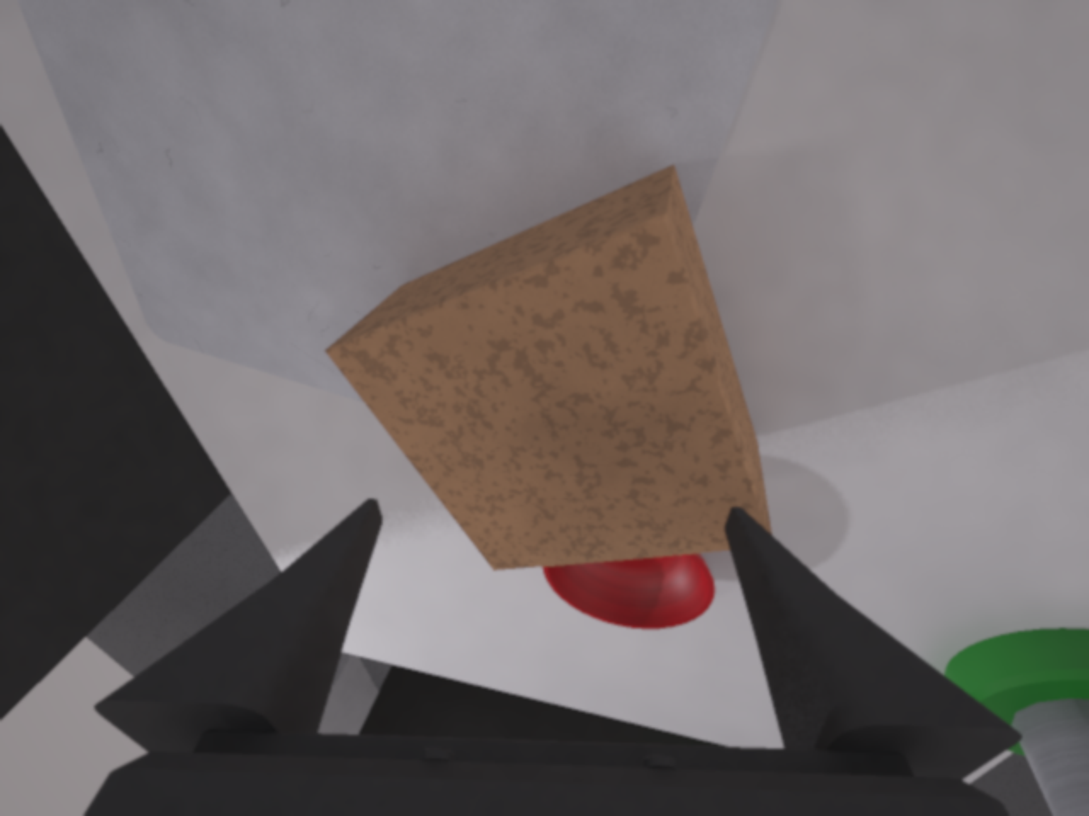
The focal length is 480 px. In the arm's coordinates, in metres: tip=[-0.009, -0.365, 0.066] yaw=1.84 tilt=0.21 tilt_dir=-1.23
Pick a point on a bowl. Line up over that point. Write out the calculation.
Bowl: at (637, 590)
Going straight down, the gripper lands at: (573, 442)
Error right in the image: about 0.034 m
Error up in the image: about -0.145 m
Image right, in the arm's axes = (cos(yaw), sin(yaw)) = (cos(1.84), sin(1.84)) = (-0.266, 0.964)
Image up, in the arm's axes = (-sin(yaw), cos(yaw)) = (-0.964, -0.266)
Move = error right * image right + error up * image up = 0.034 * (-0.266, 0.964) + (-0.145) * (-0.964, -0.266) = (0.131, 0.071) m
Goal = tip + move = (-0.009, -0.365) + (0.131, 0.071) = (0.122, -0.294) m
Length of the move = sqrt(0.131^2 + 0.071^2) = 0.149 m
Lined up before the move (within 0.02 m)? 0.149 >= 0.02, so no
